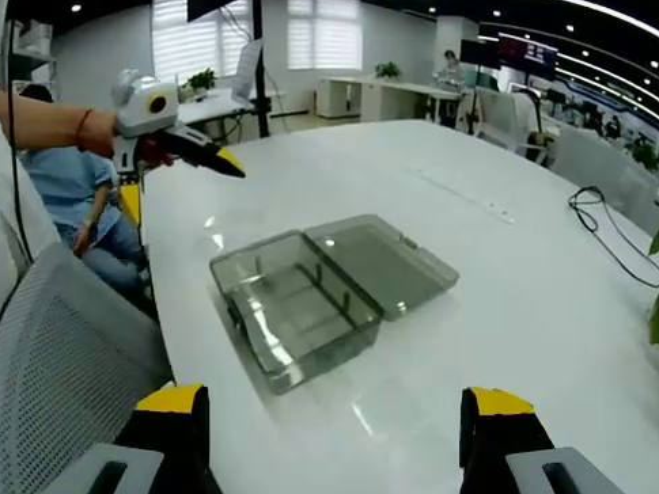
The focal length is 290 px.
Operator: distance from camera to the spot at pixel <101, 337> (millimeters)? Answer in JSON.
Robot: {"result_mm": 195}
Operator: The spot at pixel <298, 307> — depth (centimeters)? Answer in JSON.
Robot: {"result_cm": 30.7}
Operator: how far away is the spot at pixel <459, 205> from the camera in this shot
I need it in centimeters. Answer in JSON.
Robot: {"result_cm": 51.4}
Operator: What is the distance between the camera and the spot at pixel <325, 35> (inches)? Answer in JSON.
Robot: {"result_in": 169.5}
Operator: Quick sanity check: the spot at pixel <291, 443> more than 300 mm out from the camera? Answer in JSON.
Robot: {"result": false}
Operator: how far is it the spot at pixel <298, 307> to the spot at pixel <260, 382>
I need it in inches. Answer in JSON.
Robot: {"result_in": 3.8}
